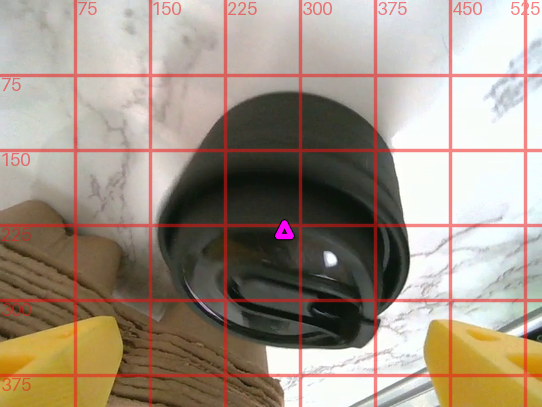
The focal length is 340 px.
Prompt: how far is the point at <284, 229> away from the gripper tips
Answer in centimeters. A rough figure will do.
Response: 3 cm

